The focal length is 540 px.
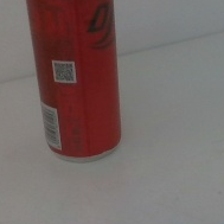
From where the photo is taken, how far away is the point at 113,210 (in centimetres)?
35.1

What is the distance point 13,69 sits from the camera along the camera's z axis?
1.846 feet

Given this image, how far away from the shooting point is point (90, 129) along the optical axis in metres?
0.39

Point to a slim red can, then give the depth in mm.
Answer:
(73, 50), 358 mm

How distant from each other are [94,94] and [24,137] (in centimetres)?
10.0

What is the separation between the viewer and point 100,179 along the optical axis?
1.268 feet

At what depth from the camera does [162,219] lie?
0.34m

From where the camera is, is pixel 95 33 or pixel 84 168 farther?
pixel 84 168

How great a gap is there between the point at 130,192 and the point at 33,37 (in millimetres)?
122

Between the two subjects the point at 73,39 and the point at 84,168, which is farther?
the point at 84,168

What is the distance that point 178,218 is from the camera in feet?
1.10

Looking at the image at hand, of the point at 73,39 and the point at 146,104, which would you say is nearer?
the point at 73,39

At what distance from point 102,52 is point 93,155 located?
0.261ft

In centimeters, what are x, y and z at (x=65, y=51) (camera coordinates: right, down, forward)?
(-2.9, -3.9, 35.8)

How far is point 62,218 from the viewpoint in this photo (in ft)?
1.14

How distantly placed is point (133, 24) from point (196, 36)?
0.289ft

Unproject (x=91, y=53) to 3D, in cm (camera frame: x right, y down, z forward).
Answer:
(-1.3, -3.8, 36.2)

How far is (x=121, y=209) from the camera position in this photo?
1.154 feet
